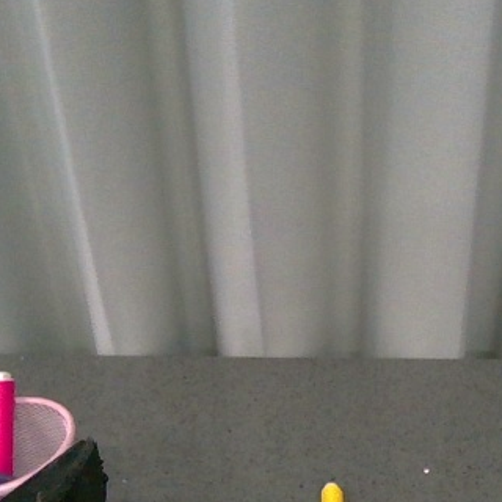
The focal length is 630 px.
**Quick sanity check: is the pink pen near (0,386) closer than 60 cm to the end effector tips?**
yes

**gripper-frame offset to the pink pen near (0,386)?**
19.4 cm left, 15.8 cm down and 23.8 cm forward

